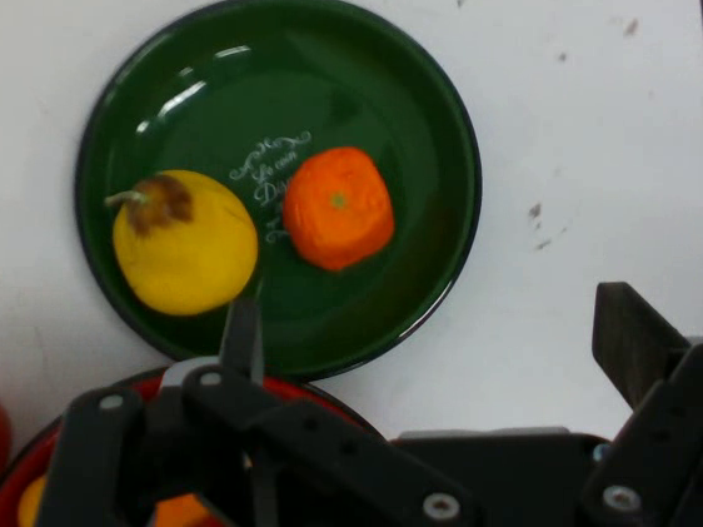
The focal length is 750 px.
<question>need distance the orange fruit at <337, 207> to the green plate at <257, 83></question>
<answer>11.3 cm</answer>
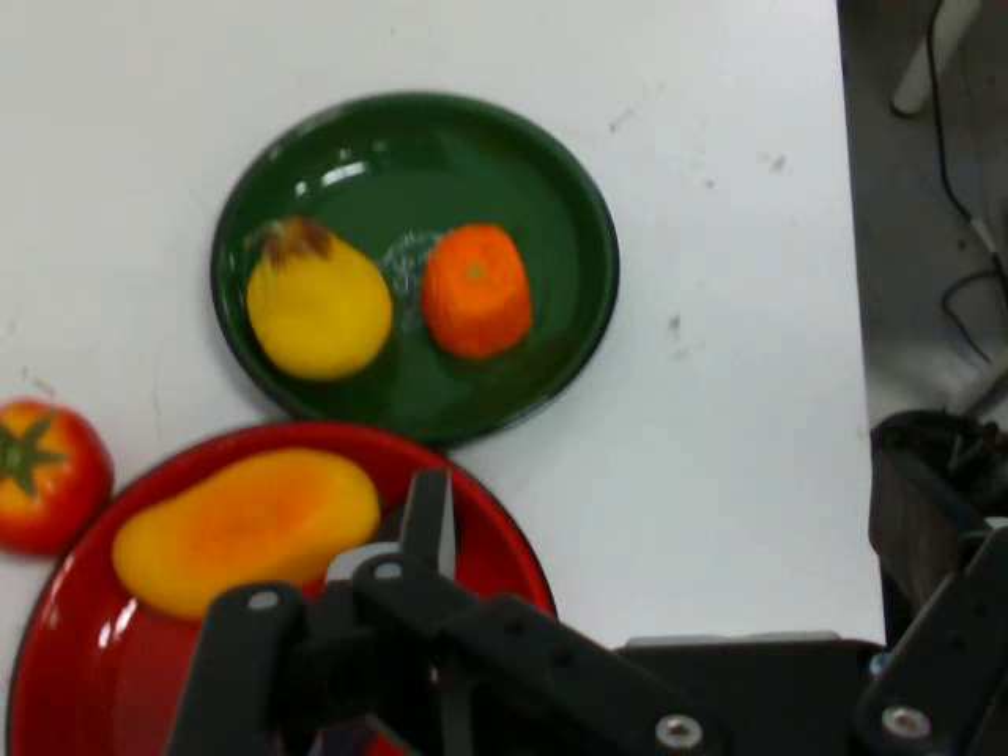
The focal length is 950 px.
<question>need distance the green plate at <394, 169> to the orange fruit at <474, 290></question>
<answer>12.7 cm</answer>
